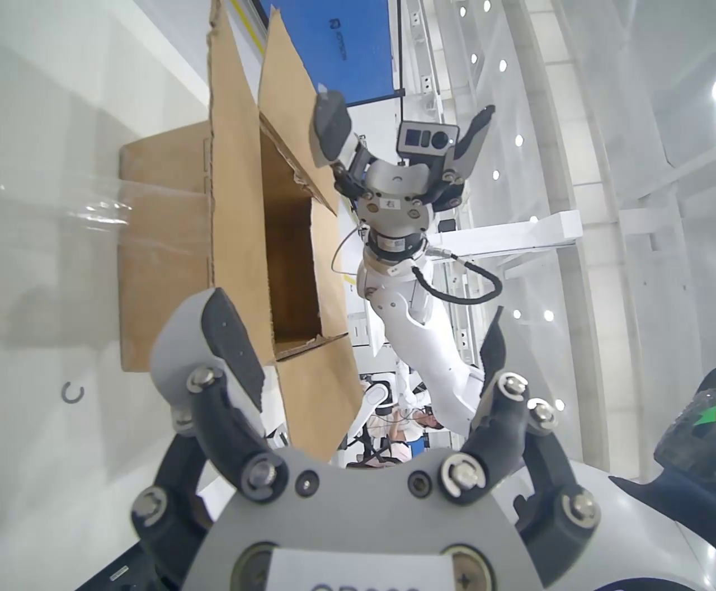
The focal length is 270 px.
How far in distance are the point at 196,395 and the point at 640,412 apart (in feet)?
21.160

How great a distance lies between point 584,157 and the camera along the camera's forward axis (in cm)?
418.8

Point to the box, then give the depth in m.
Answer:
(168, 224), 0.245 m

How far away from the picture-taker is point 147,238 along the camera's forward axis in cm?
24.9

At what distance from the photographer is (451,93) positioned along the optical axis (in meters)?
5.713

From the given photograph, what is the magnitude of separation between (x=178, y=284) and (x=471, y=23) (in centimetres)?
807.2

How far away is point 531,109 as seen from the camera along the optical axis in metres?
4.696

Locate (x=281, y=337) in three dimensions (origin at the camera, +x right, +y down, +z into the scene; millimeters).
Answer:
(-156, 79, 492)

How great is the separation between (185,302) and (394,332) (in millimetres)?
283

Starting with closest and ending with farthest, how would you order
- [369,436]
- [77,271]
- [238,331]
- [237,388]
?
[237,388] → [238,331] → [77,271] → [369,436]

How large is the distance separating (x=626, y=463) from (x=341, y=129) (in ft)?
22.702

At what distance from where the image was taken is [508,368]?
0.288 ft

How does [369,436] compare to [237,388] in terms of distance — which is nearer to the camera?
[237,388]

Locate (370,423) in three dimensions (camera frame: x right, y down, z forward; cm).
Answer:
(4.8, 120.8, 249.6)

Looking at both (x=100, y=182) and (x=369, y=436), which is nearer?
(x=100, y=182)

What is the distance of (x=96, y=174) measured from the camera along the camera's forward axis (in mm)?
242

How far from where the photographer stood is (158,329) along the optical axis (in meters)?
0.242

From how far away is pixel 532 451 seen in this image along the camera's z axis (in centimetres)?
7.4
